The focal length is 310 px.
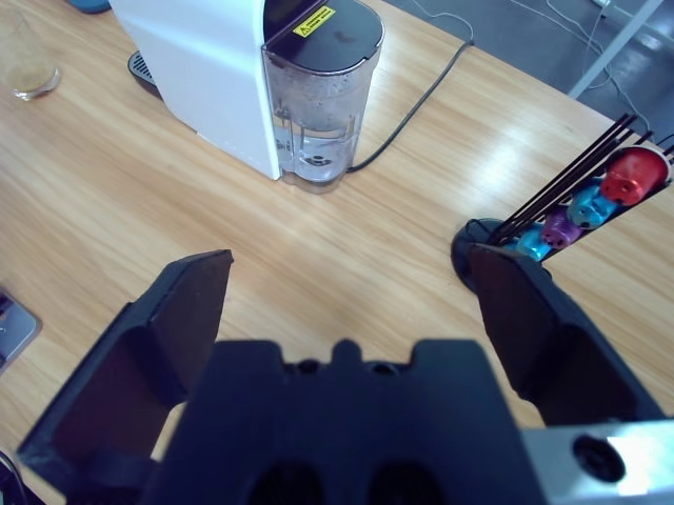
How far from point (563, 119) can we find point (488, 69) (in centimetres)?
14.6

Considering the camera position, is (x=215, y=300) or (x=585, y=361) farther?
(x=215, y=300)

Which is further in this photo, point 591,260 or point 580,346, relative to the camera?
point 591,260

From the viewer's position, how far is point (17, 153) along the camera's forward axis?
0.37 metres

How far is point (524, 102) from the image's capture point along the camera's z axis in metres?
0.49

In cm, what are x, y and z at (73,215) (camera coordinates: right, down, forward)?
(-30.8, -5.9, 34.9)

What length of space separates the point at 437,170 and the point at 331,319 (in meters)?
0.25

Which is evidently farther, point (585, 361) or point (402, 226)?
point (402, 226)

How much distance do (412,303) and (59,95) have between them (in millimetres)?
539

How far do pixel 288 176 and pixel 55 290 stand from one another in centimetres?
27.5

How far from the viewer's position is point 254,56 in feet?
0.80

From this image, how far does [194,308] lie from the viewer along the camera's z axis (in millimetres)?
92

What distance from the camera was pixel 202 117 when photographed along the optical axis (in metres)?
0.36

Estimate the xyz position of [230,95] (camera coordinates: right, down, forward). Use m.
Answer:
(-0.111, -0.165, 0.299)

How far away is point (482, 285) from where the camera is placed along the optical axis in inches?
4.32

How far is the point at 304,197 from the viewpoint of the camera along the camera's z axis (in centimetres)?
39.1

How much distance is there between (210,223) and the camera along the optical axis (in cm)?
36.4
